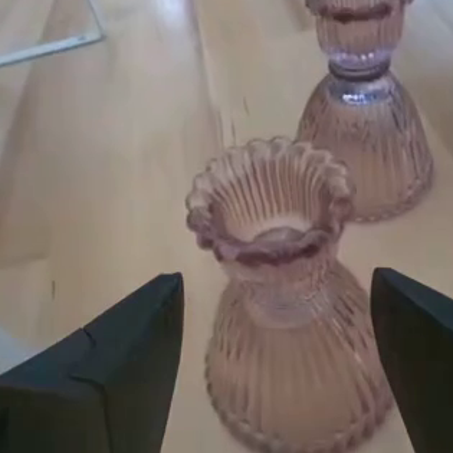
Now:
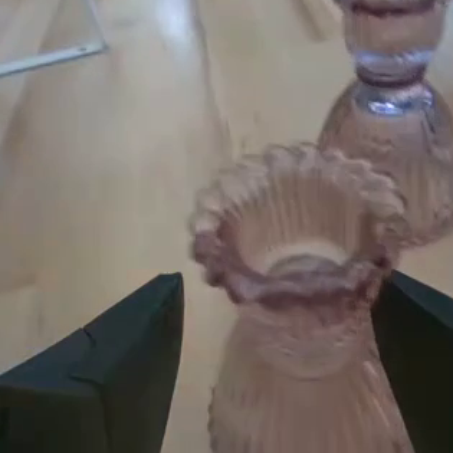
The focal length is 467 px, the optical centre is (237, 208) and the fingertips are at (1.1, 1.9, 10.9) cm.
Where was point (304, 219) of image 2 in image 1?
[279, 198]
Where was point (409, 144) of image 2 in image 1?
[376, 130]
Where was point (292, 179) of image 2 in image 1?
[269, 166]
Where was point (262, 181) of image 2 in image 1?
[245, 168]
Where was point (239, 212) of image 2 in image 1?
[226, 191]
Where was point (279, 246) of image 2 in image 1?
[260, 219]
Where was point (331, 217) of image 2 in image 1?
[300, 197]
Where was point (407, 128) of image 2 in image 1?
[375, 116]
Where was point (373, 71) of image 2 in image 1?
[343, 67]
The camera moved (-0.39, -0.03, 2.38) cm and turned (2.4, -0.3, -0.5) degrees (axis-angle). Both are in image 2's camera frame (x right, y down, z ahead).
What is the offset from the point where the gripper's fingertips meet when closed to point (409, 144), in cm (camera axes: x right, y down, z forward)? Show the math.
Same point in image 1: (376, 130)
Lens distortion: small
Corrected for the turn = (376, 130) rotated by (-2.4, 0.3, 0.5) degrees = (378, 151)
Parallax in x = 378 - 409 = -31 px
Pixels from centre = 378 - 237 = 141 px
Depth = (focal length × move right - pixels from centre × move ahead) / parallax = (467 × (-0.39) - 141 × 2.38) / (-31) = (-182.13 - 335.58) / (-31) = -517.71 / (-31) = 16.7 cm
Right of the camera = (x - centre x) × depth / focal length = (409 - 237) × 16.7 / 467 = 6.2 cm
Down from the camera = (y - centre y) × depth / focal length = (144 - 208) × 16.7 / 467 = -2.3 cm
Offset = (right, down, depth) - fingertips = (6.2, -2.3, 16.7) - (1.1, 1.9, 10.9) = (5.1, -4.2, 5.8) cm
Would the fingertips close on that exact spot? no
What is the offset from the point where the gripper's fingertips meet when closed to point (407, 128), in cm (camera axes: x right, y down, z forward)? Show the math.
Same point in image 1: (375, 116)
Lens distortion: small
Corrected for the turn = (375, 116) rotated by (-2.4, 0.3, 0.5) degrees = (377, 137)
Parallax in x = 377 - 407 = -30 px
Pixels from centre = 377 - 237 = 140 px
Depth = (focal length × move right - pixels from centre × move ahead) / parallax = (467 × (-0.39) - 140 × 2.38) / (-30) = (-182.13 - 333.2) / (-30) = -515.33 / (-30) = 17.2 cm
Right of the camera = (x - centre x) × depth / focal length = (407 - 237) × 17.2 / 467 = 6.3 cm
Down from the camera = (y - centre y) × depth / focal length = (128 - 208) × 17.2 / 467 = -2.9 cm
Offset = (right, down, depth) - fingertips = (6.3, -2.9, 17.2) - (1.1, 1.9, 10.9) = (5.2, -4.8, 6.3) cm
Would the fingertips close on that exact spot? no
